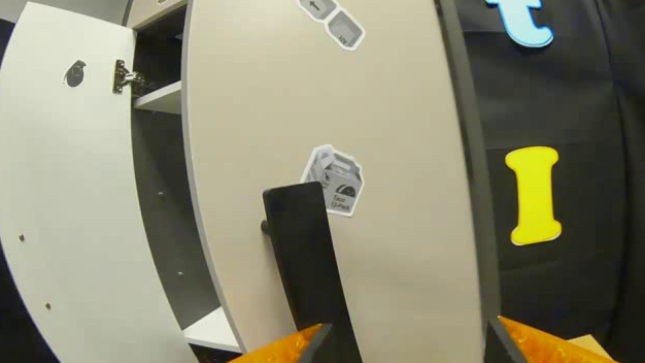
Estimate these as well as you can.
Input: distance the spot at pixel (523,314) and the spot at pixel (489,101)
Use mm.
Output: From the spot at pixel (523,314) to the spot at pixel (489,101) it is 765 mm.
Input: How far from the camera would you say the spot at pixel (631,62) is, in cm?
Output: From where the picture was taken, the spot at pixel (631,62) is about 60.6 cm away.
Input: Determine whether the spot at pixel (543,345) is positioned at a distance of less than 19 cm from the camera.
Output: Yes
